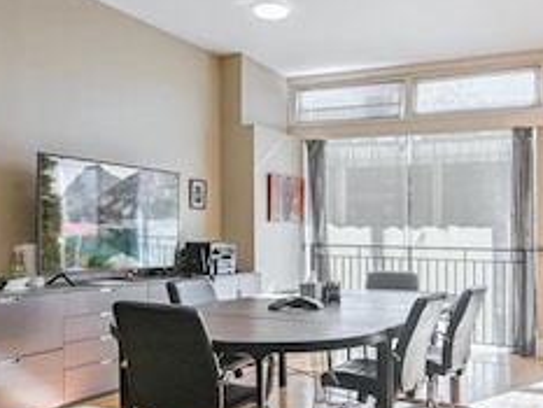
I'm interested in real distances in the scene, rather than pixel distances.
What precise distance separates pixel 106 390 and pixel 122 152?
1952 mm

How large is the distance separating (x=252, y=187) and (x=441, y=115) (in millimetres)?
2055

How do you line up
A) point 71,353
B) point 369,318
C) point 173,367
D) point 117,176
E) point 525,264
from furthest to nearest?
point 525,264 → point 117,176 → point 71,353 → point 369,318 → point 173,367

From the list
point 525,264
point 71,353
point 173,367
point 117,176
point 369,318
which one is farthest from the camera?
point 525,264

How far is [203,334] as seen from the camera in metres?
2.41

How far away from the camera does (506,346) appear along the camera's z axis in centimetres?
607

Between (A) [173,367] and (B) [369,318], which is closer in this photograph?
(A) [173,367]

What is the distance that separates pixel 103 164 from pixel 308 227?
114 inches

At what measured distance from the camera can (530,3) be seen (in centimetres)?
488

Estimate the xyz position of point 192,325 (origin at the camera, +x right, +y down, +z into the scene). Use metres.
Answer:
(-0.30, 0.47, 2.41)

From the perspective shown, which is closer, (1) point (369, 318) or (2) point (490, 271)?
(1) point (369, 318)

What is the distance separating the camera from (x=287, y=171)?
6.95 meters

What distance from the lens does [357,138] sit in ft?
22.8

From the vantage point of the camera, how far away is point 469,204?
6360 millimetres

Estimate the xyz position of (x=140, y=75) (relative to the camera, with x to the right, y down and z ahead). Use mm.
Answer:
(-1097, -1062, 5602)

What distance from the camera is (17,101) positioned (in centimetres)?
453

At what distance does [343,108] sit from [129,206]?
296 centimetres

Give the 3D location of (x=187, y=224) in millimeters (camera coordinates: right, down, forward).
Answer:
(-785, 229, 6088)

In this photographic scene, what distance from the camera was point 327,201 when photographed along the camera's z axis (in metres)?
7.11

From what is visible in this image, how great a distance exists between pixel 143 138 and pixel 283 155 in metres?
1.79

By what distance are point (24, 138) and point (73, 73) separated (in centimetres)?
70

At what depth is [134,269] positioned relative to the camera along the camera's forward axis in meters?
5.14

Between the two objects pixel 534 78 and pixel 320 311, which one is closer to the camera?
pixel 320 311
